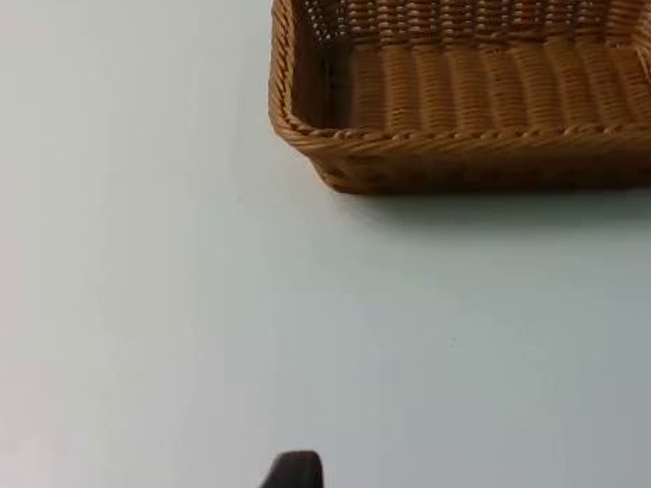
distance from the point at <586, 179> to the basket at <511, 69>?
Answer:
Looks like 12.9 centimeters.
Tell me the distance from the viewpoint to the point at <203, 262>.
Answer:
Somewhere near 52.7 centimeters.
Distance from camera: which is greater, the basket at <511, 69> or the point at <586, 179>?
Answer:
The basket at <511, 69>, it's more distant.
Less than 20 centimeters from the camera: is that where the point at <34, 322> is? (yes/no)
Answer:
no
